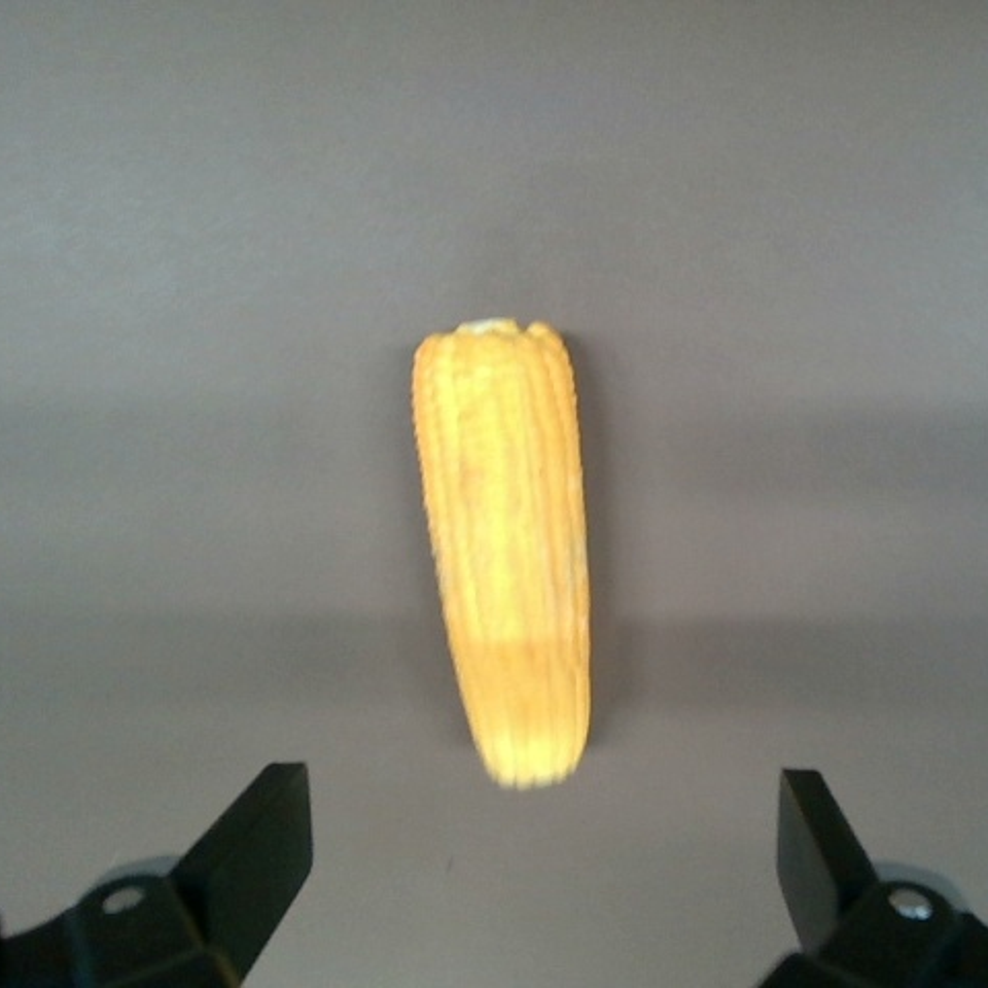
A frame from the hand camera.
A gripper closing on the corn needs an opening of about 4.7 centimeters.
Measured along its longest side, the corn is about 15.6 centimeters.
